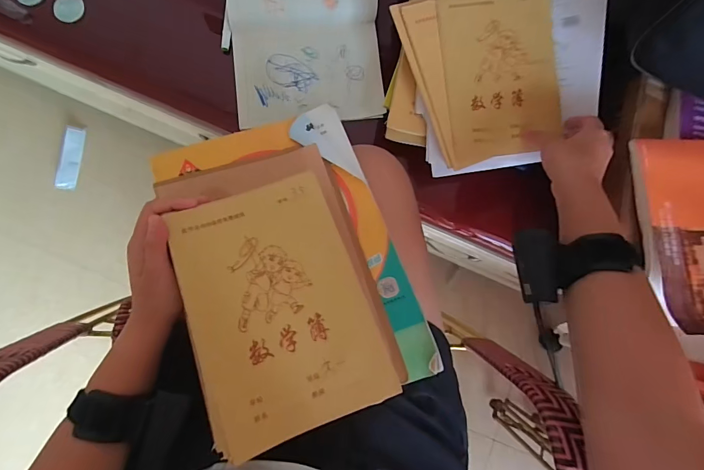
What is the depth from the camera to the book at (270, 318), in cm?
32.6
